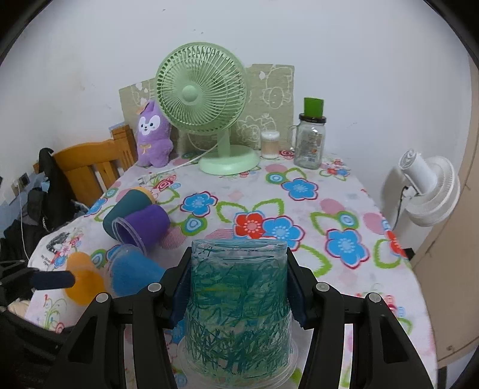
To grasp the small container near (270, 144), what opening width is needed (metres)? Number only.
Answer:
0.054
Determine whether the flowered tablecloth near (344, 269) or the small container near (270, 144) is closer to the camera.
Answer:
flowered tablecloth
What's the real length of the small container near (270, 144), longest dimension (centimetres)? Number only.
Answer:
8.6
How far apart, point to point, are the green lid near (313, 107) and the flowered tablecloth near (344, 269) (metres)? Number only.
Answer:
0.370
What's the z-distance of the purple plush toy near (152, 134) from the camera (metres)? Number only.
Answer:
0.492
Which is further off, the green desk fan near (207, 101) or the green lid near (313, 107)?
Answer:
green lid
